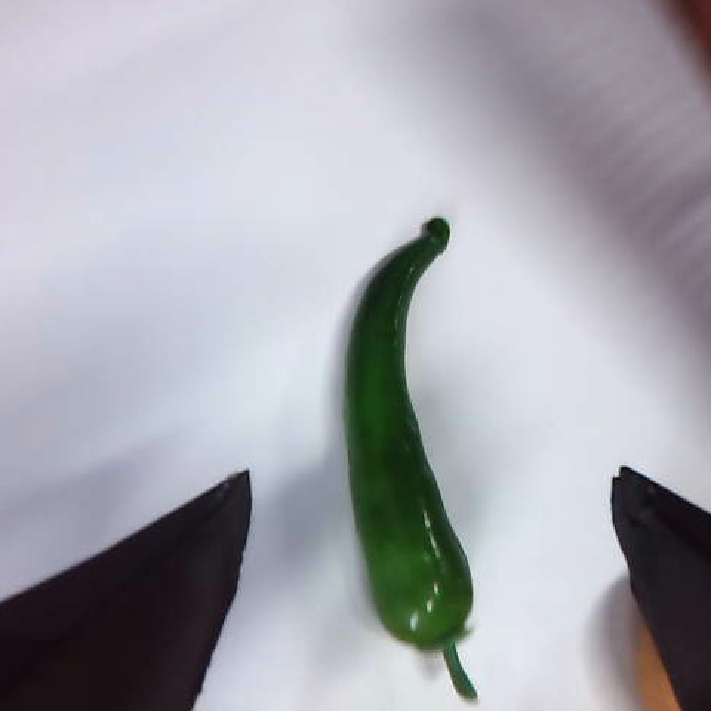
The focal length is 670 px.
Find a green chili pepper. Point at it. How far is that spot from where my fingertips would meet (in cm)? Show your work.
Where the fingertips would meet: pixel (433, 492), depth ~ 13.3 cm
Green chili pepper: pixel (393, 476), depth ~ 21.9 cm
Forward = object depth - fingertip depth = 21.9 - 13.3 = 8.6 cm
Right of the fingertips ~ -1.3 cm
Down from the fingertips ~ 1.2 cm
Straight-line distance = sqrt(forward**2 + right**2 + down**2) = sqrt(8.6**2 + (-1.3)**2 + 1.2**2) = 8.8 cm
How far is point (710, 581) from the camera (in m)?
0.096
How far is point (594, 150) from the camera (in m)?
0.316
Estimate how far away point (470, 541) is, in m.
0.250
